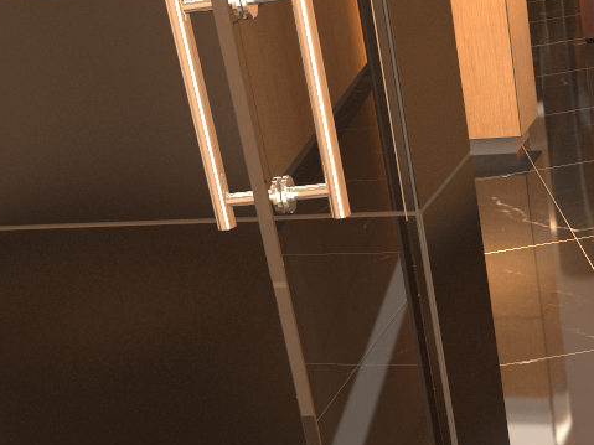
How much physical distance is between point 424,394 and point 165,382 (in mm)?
710

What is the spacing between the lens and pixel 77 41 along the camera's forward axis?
238cm

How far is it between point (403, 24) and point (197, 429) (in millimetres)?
1110

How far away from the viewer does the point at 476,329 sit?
2551 millimetres

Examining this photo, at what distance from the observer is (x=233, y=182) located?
2360 mm

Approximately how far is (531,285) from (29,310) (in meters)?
2.02

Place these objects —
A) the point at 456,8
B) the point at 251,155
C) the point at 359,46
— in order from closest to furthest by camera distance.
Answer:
the point at 251,155, the point at 359,46, the point at 456,8

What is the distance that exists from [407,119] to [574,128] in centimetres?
399

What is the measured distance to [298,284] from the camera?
4.61 ft

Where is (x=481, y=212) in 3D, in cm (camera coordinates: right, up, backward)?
(83, 5, -492)

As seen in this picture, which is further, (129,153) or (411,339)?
(129,153)

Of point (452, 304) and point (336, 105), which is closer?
point (336, 105)

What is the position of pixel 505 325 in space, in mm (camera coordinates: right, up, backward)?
(726, -359, -3781)

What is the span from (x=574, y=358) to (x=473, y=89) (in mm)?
2421

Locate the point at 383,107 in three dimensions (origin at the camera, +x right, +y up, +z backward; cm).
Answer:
(17, 22, -210)

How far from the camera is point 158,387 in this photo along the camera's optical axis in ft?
8.71

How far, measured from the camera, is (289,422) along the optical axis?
2.54 meters

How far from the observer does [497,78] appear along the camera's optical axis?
5525mm

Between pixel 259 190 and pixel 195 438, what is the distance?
147 cm

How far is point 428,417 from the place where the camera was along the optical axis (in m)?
2.24

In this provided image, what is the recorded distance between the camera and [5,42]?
246 cm

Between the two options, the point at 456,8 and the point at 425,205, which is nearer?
the point at 425,205

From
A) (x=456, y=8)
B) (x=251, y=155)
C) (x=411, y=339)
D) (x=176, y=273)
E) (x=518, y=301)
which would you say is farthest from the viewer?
(x=456, y=8)
